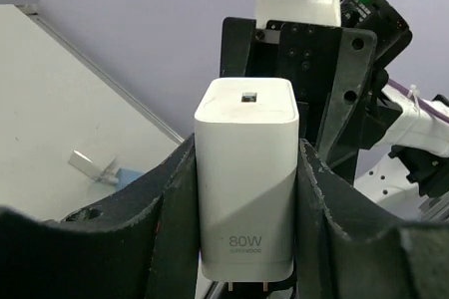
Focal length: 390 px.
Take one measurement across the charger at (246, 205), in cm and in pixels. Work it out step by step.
Real size ≈ 7.0 cm
Endpoints: (246, 78), (246, 281)
Size in the image = 281 - 78 = 203 px
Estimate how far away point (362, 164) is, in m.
0.84
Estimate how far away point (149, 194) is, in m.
0.09
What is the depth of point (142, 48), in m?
0.90
